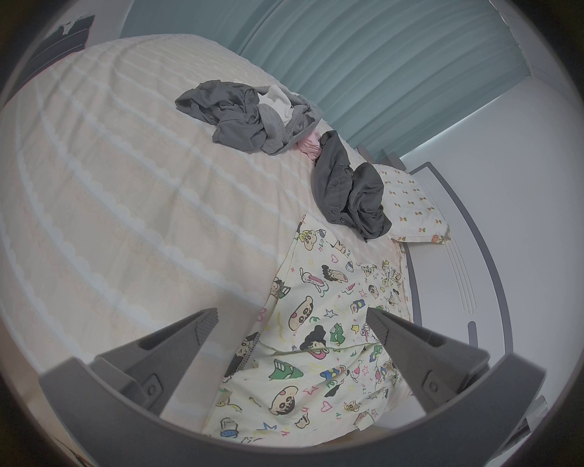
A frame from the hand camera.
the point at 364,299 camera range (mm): 345
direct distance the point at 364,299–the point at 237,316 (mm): 302
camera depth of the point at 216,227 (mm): 207
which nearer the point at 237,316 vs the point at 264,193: point at 237,316
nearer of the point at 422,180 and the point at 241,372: point at 241,372
